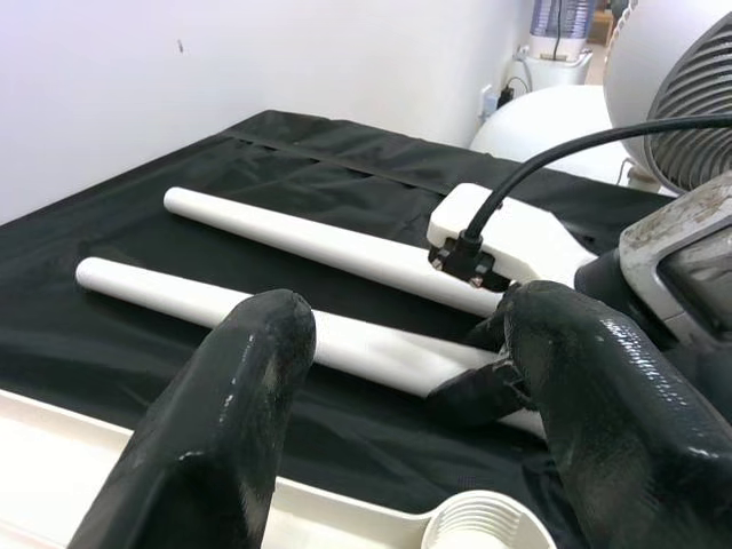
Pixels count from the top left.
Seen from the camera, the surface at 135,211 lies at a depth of 461mm.
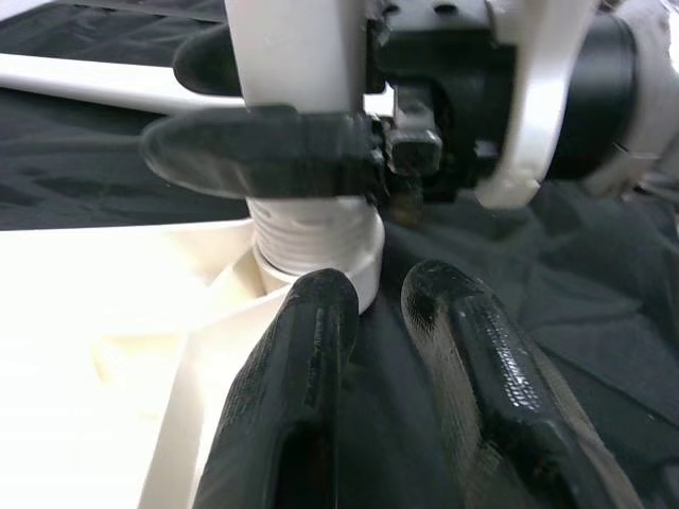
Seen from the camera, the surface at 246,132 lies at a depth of 108mm.
